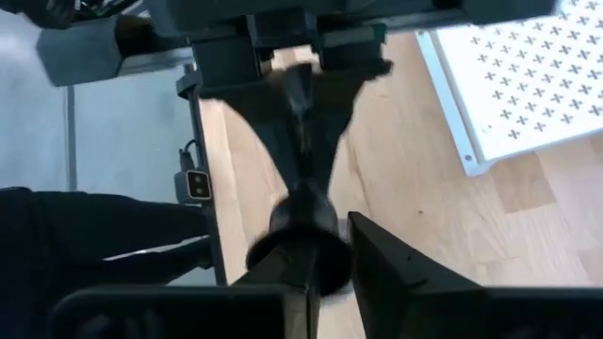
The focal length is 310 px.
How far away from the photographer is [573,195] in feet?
0.996

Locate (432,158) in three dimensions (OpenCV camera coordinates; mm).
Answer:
(155, -14, 361)

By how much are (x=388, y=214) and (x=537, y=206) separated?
152mm

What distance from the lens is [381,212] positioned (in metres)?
0.376

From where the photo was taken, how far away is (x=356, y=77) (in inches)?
4.43

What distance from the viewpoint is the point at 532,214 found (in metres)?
0.315

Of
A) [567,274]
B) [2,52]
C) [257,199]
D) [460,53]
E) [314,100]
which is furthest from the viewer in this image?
[2,52]

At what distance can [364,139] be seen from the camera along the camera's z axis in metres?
0.397

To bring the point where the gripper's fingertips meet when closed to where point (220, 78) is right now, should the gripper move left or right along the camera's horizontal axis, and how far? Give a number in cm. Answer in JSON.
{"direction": "left", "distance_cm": 4.2}

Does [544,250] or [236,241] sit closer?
[544,250]

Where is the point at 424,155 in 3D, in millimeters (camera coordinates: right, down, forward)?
(146, -18, 365)

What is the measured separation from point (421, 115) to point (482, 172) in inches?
3.80

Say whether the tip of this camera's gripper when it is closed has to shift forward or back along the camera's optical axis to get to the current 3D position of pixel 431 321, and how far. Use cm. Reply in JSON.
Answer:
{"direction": "back", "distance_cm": 6.0}

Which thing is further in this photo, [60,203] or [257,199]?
[60,203]

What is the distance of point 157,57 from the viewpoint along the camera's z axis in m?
0.127

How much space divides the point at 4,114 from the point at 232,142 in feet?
9.413

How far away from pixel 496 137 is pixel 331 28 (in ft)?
0.552

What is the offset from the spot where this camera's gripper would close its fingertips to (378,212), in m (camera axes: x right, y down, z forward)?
(0.083, 0.033, 0.268)

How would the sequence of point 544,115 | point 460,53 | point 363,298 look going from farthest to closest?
point 460,53 > point 544,115 > point 363,298

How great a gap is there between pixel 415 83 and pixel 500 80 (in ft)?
0.540

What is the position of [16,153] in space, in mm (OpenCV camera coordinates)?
(-2074, -129, 2177)

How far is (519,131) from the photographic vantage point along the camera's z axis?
0.697 ft

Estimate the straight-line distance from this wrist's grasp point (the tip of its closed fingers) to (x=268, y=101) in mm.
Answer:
52

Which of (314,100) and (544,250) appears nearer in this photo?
(314,100)

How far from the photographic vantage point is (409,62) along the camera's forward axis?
0.387 meters

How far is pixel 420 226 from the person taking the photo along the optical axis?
1.167 ft
